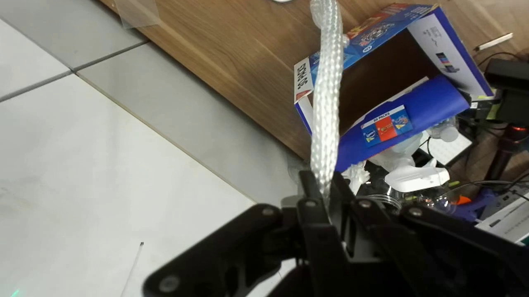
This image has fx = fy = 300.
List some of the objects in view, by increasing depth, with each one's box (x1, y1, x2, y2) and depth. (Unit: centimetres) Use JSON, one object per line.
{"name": "blue cardboard box", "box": [294, 3, 493, 172], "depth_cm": 48.3}
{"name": "clear plastic bottle", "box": [427, 117, 459, 142], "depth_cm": 51.9}
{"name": "white plastic bottle", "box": [369, 133, 450, 193], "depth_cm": 52.1}

